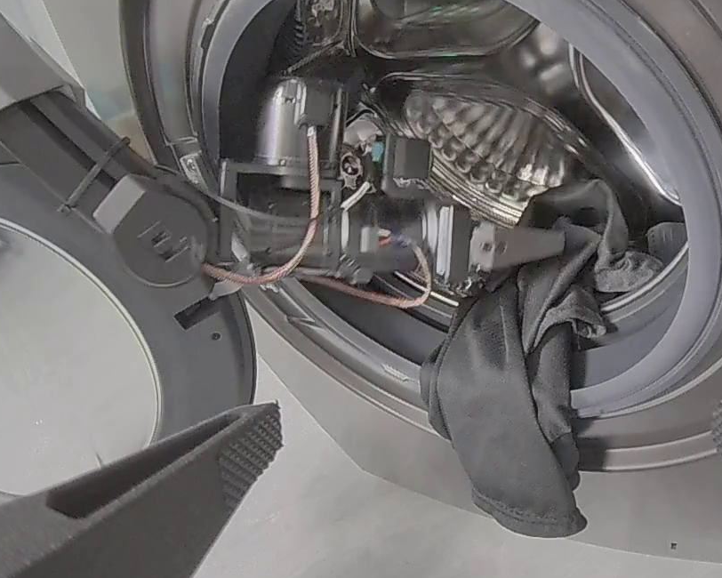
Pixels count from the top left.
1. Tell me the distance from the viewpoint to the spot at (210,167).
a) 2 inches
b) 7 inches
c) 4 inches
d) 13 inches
d
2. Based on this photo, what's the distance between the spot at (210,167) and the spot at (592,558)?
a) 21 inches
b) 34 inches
a
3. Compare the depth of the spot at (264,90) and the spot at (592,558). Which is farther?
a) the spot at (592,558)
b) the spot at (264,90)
a
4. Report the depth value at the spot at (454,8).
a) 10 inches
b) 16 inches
b
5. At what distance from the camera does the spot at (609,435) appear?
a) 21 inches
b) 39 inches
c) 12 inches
c
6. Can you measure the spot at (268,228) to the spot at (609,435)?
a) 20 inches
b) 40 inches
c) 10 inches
c
